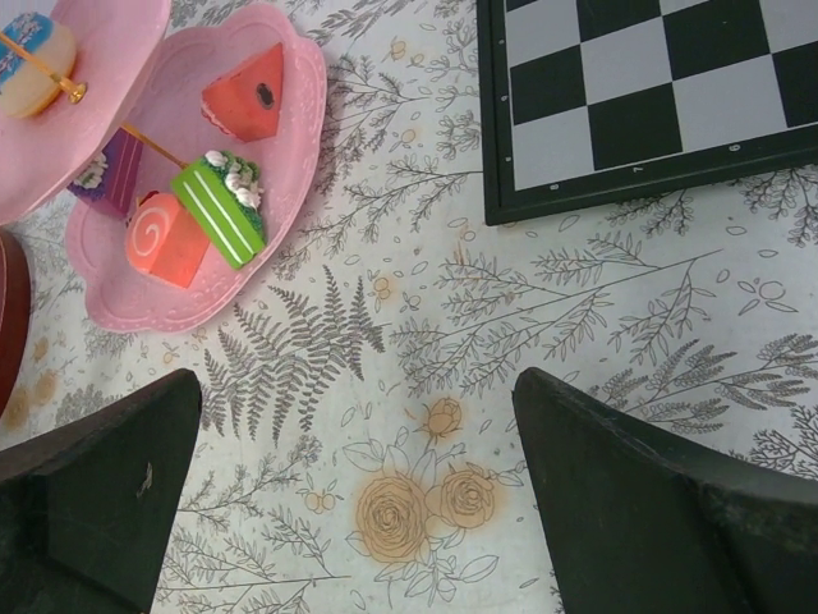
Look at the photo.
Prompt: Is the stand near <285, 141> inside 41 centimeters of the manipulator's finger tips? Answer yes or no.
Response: Yes.

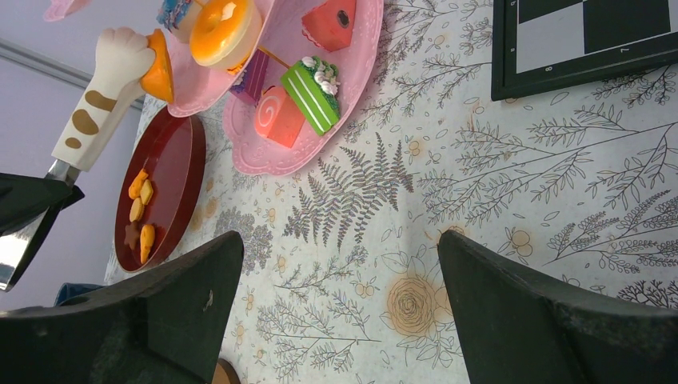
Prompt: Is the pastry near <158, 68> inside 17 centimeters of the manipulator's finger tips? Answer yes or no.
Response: No.

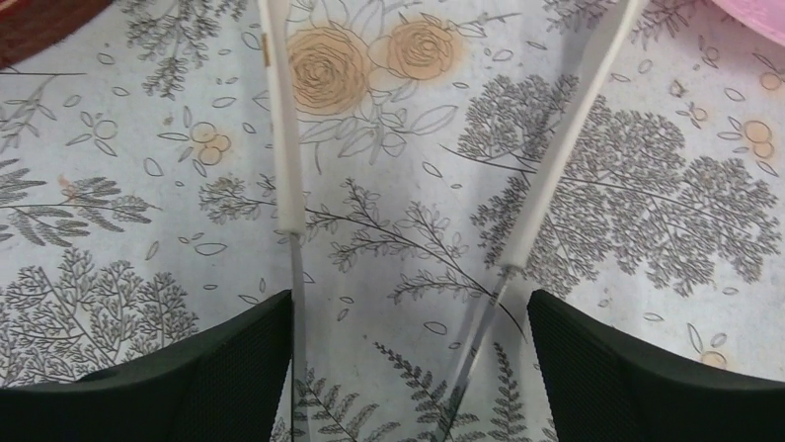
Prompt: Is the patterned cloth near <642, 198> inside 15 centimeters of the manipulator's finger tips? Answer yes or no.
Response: Yes.

